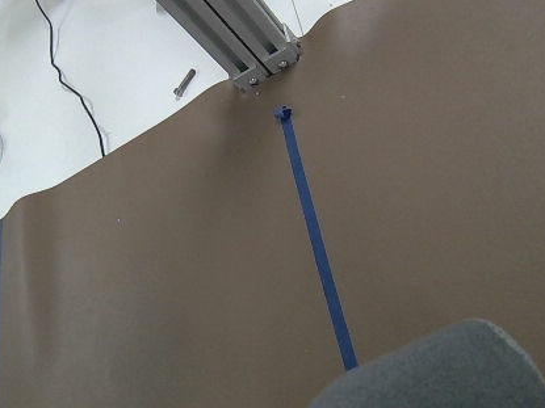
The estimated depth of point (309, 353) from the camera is 0.456 meters.
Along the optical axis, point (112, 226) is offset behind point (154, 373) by 0.105 meters.
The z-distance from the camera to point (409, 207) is 0.463 meters.
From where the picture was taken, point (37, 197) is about 0.715 meters away.
